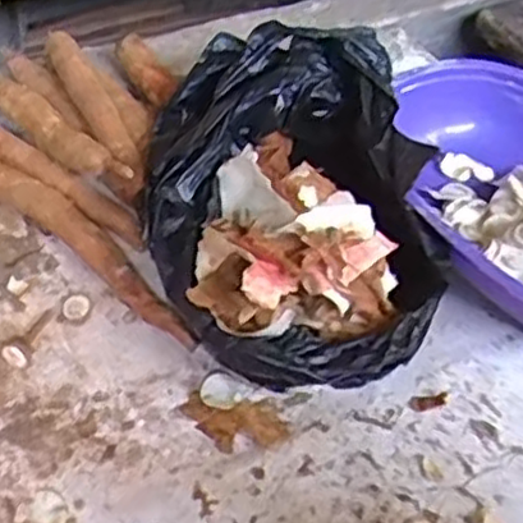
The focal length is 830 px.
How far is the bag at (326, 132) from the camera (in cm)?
62.3
